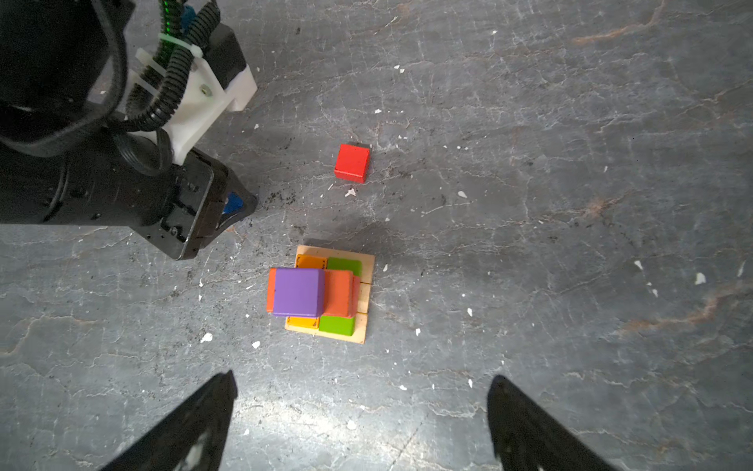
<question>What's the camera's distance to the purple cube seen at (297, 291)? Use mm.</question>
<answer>About 171 millimetres</answer>
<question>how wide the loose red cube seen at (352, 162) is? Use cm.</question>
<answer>About 3.2 centimetres</answer>
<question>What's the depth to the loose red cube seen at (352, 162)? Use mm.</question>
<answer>About 262 millimetres</answer>
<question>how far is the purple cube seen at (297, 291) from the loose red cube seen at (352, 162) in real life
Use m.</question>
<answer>About 0.141 metres</answer>
